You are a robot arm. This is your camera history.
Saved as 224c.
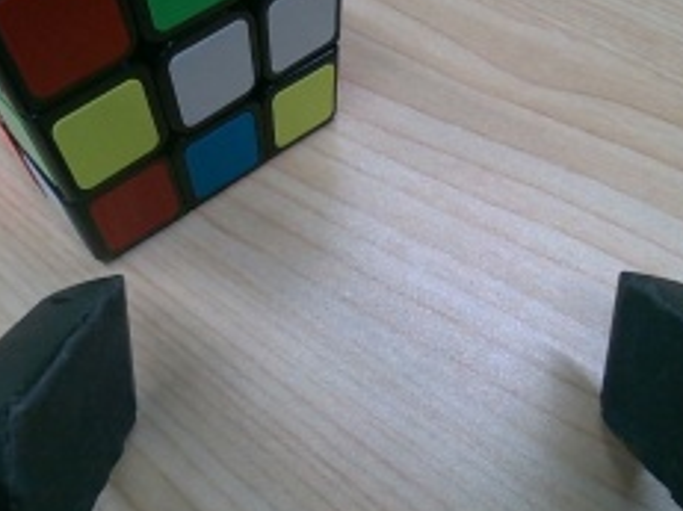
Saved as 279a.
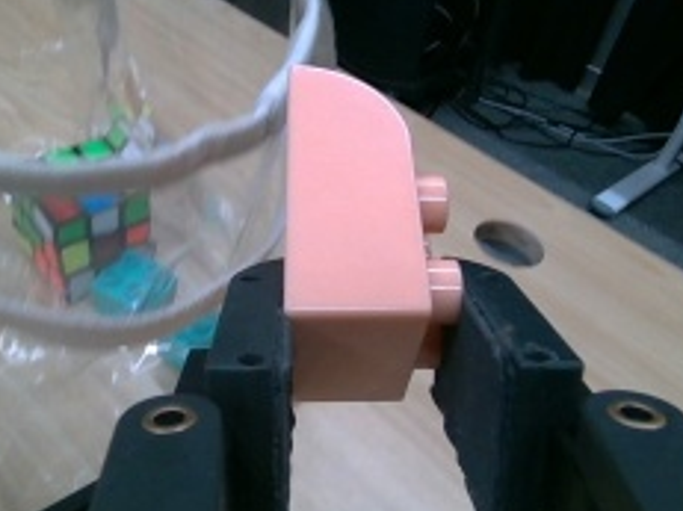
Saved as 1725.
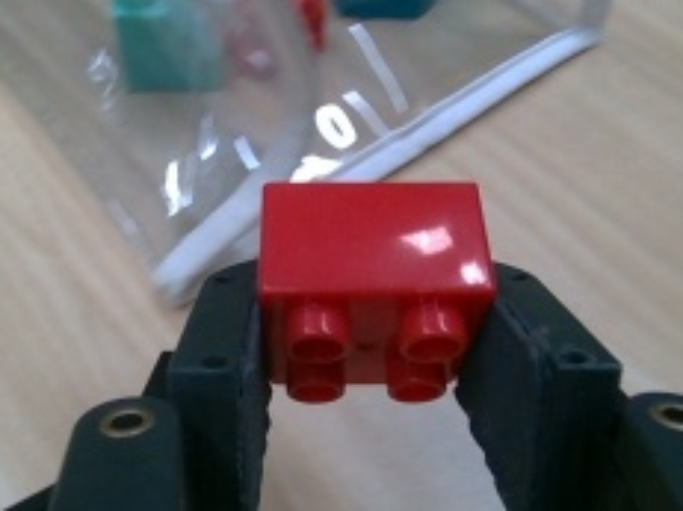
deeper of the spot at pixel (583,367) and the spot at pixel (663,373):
the spot at pixel (663,373)
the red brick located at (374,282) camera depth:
81 mm
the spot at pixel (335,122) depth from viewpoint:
215 mm
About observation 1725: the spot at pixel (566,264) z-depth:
193 mm
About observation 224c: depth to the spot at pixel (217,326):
109 mm
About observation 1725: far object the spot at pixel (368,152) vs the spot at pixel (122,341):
the spot at pixel (368,152)
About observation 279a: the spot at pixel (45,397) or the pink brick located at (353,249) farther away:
the spot at pixel (45,397)
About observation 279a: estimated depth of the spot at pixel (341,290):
85 mm
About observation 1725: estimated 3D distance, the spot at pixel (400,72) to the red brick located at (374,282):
169 mm
